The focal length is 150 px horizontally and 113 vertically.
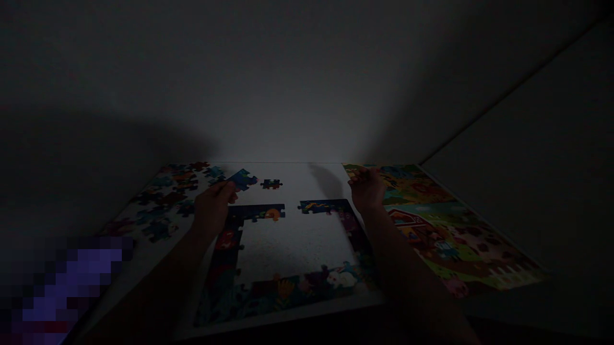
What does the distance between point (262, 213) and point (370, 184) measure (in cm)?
26.4

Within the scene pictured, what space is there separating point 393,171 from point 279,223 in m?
0.47

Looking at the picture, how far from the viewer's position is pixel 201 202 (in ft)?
0.86

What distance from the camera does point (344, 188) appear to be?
1.475 feet

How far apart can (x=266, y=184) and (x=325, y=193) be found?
17.2 cm

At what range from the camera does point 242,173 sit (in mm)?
306

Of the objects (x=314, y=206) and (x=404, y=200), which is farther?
(x=404, y=200)

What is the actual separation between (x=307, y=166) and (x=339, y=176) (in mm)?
120

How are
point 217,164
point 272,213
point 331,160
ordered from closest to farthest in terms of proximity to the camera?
point 272,213 → point 217,164 → point 331,160

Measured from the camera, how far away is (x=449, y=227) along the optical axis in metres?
0.38

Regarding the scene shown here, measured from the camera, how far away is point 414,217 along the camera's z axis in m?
0.40

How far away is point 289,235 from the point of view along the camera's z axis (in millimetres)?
319

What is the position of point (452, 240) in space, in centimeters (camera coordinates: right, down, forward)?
(35.1, 21.2, 35.5)

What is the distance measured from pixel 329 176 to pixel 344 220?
0.624ft

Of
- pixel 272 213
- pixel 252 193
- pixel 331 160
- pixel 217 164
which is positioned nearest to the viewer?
pixel 272 213

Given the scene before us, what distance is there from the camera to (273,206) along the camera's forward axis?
0.37m

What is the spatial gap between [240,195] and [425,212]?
19.86 inches

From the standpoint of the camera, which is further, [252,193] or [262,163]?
[262,163]

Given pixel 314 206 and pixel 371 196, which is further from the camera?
pixel 314 206

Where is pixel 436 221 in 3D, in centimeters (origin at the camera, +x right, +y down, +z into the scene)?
(34.9, 17.0, 39.4)

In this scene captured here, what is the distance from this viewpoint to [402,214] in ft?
1.30

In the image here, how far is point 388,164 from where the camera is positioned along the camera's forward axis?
566 millimetres

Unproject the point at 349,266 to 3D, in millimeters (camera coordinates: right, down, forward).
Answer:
(86, 234, 282)
